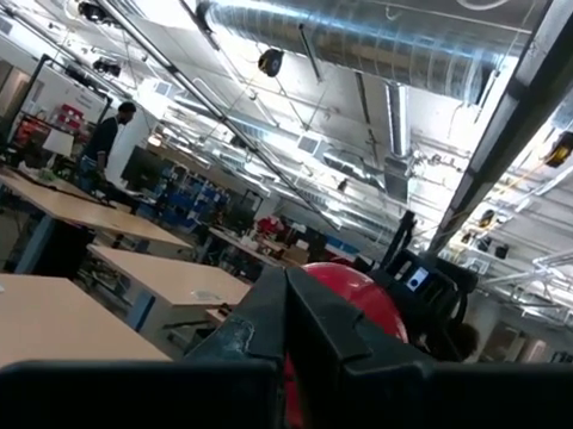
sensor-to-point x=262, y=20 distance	293cm
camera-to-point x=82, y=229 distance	313cm
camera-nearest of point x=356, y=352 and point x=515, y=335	point x=356, y=352
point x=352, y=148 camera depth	559cm
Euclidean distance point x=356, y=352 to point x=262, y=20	324cm
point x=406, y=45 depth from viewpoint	248cm
